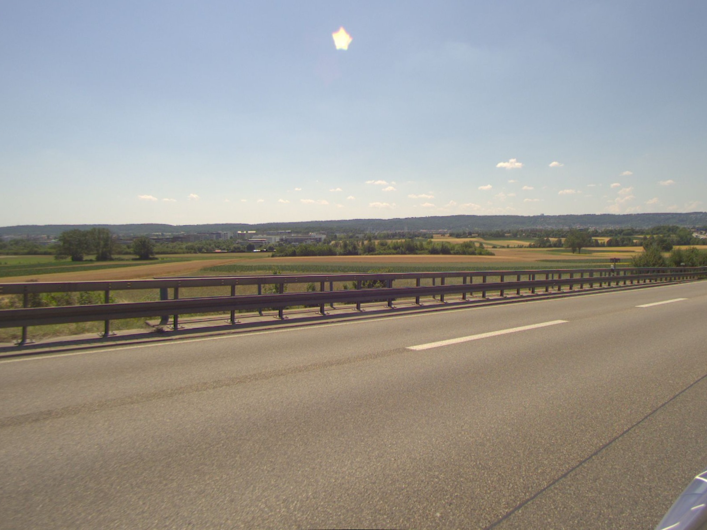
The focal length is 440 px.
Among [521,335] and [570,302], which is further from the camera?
[570,302]

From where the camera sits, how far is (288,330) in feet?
32.4

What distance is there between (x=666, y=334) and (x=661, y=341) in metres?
1.05

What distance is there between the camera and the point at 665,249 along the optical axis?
4417cm

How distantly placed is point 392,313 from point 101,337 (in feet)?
24.1

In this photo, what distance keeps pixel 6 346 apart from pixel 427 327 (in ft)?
26.8

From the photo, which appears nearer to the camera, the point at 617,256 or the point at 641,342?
the point at 641,342

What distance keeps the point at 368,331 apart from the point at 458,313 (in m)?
4.47

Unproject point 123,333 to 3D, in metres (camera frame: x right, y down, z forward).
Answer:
(-4.65, 1.34, 8.93)

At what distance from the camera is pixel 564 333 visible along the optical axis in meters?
9.39

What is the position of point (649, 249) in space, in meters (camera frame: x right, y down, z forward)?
(30.27, -1.54, 44.50)

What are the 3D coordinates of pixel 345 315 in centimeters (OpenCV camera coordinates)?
(-21, 132, 1206)

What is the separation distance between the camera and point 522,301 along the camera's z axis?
16947 mm

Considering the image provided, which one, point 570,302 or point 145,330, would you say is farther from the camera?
point 570,302

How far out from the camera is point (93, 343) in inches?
317

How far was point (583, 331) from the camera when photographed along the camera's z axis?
375 inches

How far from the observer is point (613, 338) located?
870cm

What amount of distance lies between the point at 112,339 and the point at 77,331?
112 cm

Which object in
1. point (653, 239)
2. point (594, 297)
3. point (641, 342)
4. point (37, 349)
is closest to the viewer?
point (37, 349)

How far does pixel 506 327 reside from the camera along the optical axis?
1015cm

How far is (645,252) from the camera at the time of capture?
44.7m

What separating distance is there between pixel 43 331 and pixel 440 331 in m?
8.02

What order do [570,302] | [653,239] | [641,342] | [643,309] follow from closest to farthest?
1. [641,342]
2. [643,309]
3. [570,302]
4. [653,239]
